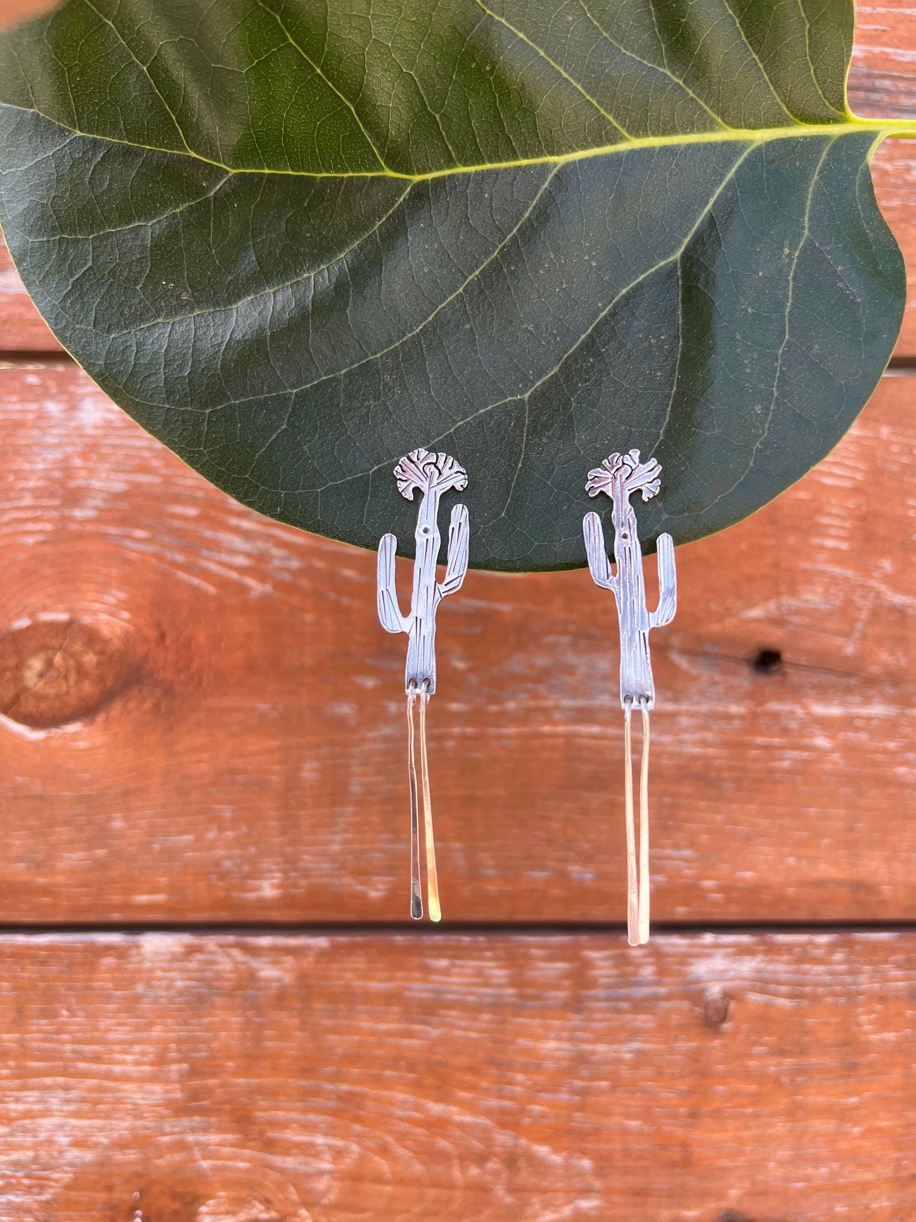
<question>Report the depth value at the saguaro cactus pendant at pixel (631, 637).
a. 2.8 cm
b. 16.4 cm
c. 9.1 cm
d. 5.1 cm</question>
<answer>b</answer>
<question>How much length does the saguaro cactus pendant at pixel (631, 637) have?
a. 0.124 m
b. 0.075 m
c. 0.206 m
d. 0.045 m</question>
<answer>b</answer>
